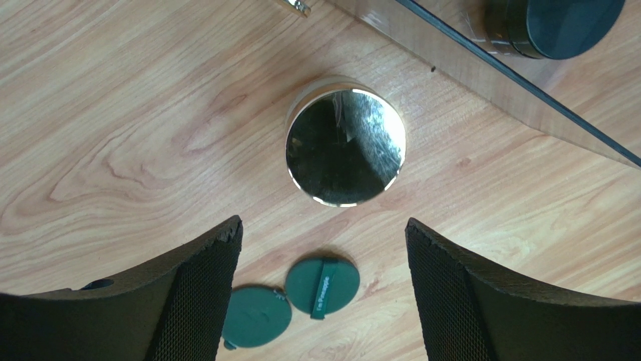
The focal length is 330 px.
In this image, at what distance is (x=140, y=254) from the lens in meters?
0.207

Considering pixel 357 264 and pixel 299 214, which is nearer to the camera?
pixel 299 214

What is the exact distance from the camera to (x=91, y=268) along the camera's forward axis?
0.207 m

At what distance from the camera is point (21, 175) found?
0.584 feet

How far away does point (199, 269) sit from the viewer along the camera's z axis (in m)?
0.099

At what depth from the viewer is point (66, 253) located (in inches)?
7.90

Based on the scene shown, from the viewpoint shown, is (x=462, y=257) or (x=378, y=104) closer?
(x=462, y=257)

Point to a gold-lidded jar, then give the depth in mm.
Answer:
(346, 143), 140 mm

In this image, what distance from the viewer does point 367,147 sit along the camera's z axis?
141 millimetres

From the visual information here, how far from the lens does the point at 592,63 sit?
18.9 cm

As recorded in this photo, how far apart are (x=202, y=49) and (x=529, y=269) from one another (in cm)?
27.4

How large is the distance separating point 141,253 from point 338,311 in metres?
0.143

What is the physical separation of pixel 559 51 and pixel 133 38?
0.199 meters

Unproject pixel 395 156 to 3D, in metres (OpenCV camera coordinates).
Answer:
(0.032, -0.012, 0.145)

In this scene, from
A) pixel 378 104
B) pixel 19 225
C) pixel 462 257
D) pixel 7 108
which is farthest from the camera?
pixel 19 225

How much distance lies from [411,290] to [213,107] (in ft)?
0.619

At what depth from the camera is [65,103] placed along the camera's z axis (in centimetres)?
16.6

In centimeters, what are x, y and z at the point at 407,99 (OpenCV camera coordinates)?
(4.7, -4.8, 18.6)
